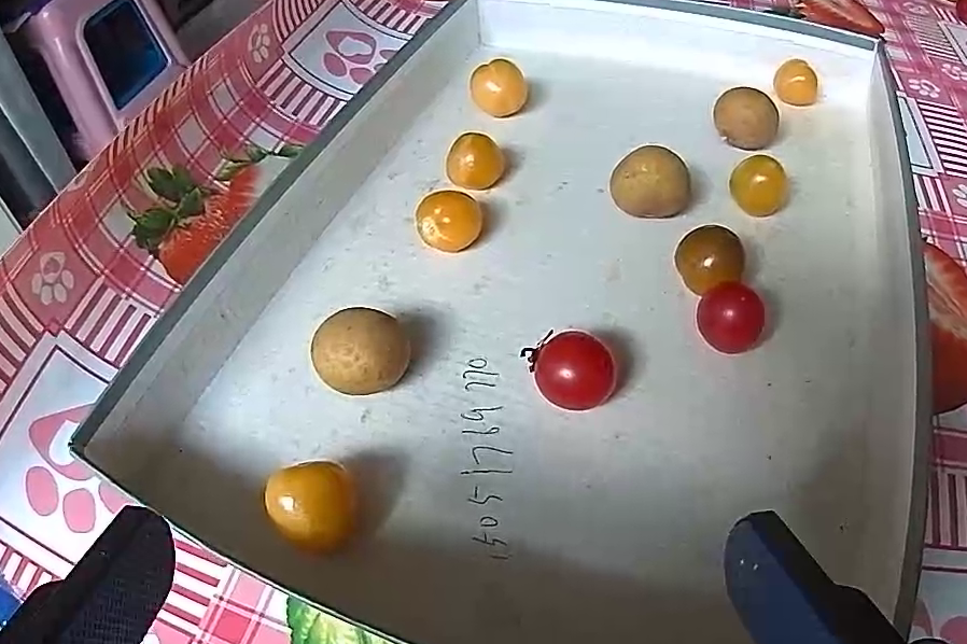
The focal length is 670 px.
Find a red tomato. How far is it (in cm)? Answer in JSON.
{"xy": [574, 369], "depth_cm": 17.3}
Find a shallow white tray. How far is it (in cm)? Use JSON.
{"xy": [603, 609], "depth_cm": 14.8}
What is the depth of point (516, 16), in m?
0.318
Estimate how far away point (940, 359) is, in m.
0.177
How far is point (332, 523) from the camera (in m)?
0.157
